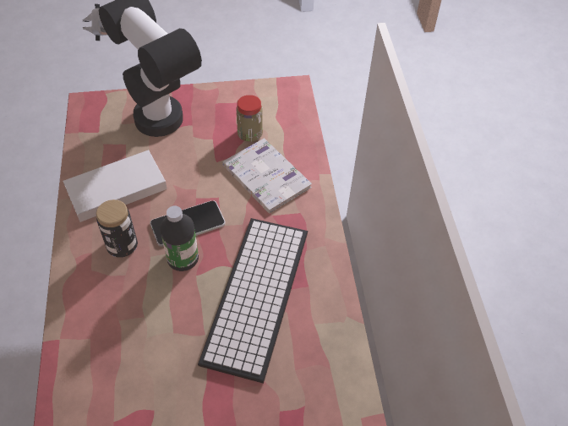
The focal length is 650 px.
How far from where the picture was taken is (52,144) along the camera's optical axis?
2.488 m

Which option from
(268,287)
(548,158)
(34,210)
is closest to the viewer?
(268,287)

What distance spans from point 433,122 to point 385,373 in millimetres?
1103

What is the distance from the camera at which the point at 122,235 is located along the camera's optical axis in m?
1.326

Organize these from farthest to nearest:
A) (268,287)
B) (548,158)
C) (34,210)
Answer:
(548,158) → (34,210) → (268,287)

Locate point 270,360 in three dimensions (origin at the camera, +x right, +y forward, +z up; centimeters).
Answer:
(-2.7, 124.8, -28.2)

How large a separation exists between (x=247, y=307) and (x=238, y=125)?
47.8 centimetres

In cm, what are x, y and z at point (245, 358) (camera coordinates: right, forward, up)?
(-7.4, 124.3, -27.8)

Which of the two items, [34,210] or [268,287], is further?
[34,210]

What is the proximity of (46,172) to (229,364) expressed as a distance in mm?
1475

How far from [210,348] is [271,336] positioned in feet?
0.394

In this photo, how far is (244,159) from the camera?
5.074ft

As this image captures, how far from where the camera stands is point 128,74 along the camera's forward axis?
1490mm

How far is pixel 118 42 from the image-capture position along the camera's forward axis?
5.025 ft

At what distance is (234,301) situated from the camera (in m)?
1.317

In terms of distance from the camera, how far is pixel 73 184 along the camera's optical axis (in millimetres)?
1470

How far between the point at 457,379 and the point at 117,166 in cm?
87.5

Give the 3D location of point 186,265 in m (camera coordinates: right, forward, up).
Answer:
(-0.204, 1.360, -0.111)

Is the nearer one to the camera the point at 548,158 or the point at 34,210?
the point at 34,210

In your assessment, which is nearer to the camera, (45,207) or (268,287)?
(268,287)

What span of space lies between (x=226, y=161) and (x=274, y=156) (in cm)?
11.5

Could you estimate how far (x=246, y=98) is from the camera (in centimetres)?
154.0

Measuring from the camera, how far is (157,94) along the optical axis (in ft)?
4.950
